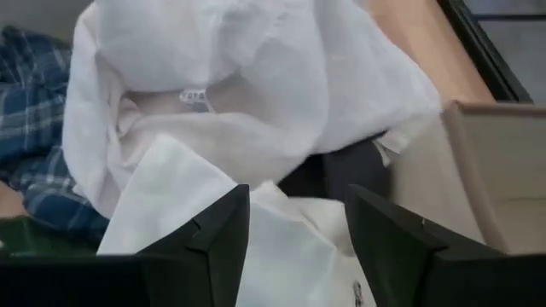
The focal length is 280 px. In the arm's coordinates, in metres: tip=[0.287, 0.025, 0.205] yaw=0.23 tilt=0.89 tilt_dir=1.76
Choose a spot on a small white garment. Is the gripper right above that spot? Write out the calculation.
Small white garment: pixel (302, 273)
Spot straight below the gripper: (286, 237)
Error right in the image ≈ 0.010 m
Error up in the image ≈ -0.019 m
Image right, in the arm's axes = (cos(yaw), sin(yaw)) = (cos(0.23), sin(0.23)) = (0.974, 0.228)
Image up, in the arm's axes = (-sin(yaw), cos(yaw)) = (-0.228, 0.974)
Move = error right × image right + error up × image up = 0.010 × (0.974, 0.228) + (-0.019) × (-0.228, 0.974) = (0.014, -0.016) m
New position = tip + move = (0.287, 0.025) + (0.014, -0.016) = (0.301, 0.009) m
Length of the move = √(0.014² + (-0.016)²) = 0.021 m
Lined up (within 0.02 m)? 0.021 ≥ 0.02, so no
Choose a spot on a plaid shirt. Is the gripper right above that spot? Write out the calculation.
Plaid shirt: pixel (35, 56)
Spot straight below the gripper: (286, 237)
Error right in the image ≈ -0.245 m
Error up in the image ≈ 0.183 m
Image right, in the arm's axes = (cos(yaw), sin(yaw)) = (cos(0.23), sin(0.23)) = (0.974, 0.228)
Image up, in the arm's axes = (-sin(yaw), cos(yaw)) = (-0.228, 0.974)
Move = error right × image right + error up × image up = -0.245 × (0.974, 0.228) + 0.183 × (-0.228, 0.974) = (-0.280, 0.122) m
New position = tip + move = (0.287, 0.025) + (-0.280, 0.122) = (0.007, 0.147) m
Length of the move = √((-0.280)² + 0.122²) = 0.305 m
Lined up (within 0.02 m)? 0.305 ≥ 0.02, so no
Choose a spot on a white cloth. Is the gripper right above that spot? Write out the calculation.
White cloth: pixel (313, 84)
Spot straight below the gripper: (286, 237)
Error right in the image ≈ 0.015 m
Error up in the image ≈ 0.081 m
Image right, in the arm's axes = (cos(yaw), sin(yaw)) = (cos(0.23), sin(0.23)) = (0.974, 0.228)
Image up, in the arm's axes = (-sin(yaw), cos(yaw)) = (-0.228, 0.974)
Move = error right × image right + error up × image up = 0.015 × (0.974, 0.228) + 0.081 × (-0.228, 0.974) = (-0.004, 0.082) m
New position = tip + move = (0.287, 0.025) + (-0.004, 0.082) = (0.283, 0.107) m
Length of the move = √((-0.004)² + 0.082²) = 0.082 m
Lined up (within 0.02 m)? 0.082 ≥ 0.02, so no
